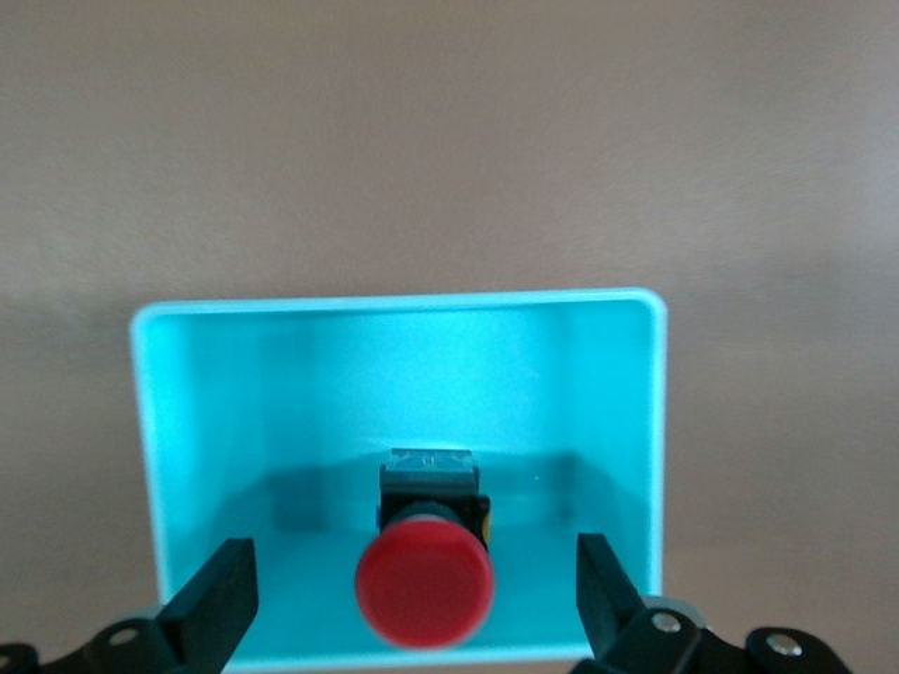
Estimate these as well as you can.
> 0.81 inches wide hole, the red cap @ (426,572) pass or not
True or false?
False
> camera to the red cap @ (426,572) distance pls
14.5 centimeters
